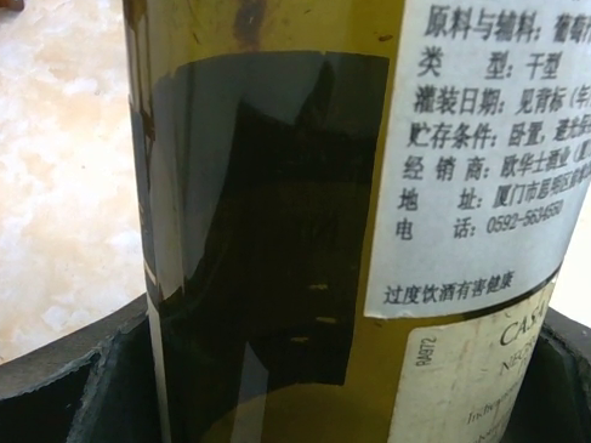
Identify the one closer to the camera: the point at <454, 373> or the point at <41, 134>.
The point at <454, 373> is closer.
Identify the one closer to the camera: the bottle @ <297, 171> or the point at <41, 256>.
The bottle @ <297, 171> is closer.
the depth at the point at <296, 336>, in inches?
2.8 inches from the camera.
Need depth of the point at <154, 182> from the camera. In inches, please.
Maybe 3.0 inches.
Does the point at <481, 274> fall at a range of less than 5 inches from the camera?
Yes.
